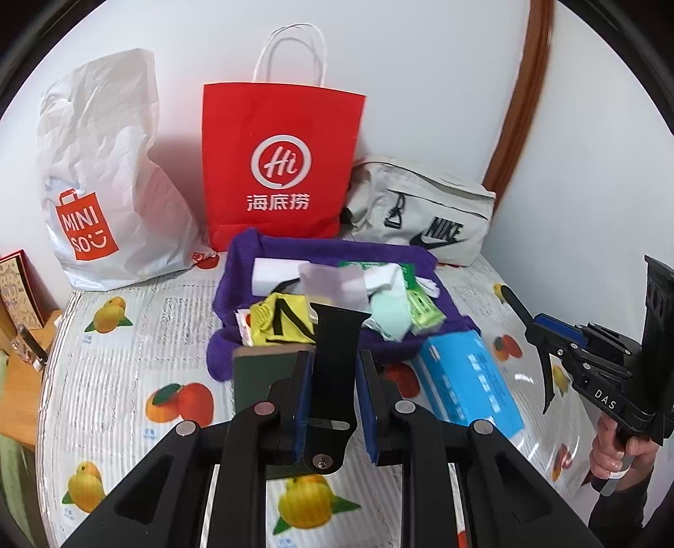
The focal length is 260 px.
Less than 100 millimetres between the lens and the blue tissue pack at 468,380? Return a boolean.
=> false
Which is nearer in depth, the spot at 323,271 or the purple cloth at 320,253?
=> It's the spot at 323,271.
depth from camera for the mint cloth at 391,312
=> Looks like 34.6 centimetres.
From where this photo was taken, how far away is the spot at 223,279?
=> Close to 31.6 centimetres.
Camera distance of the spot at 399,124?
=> 44.8 centimetres from the camera.
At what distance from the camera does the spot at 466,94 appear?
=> Close to 41.5 centimetres.
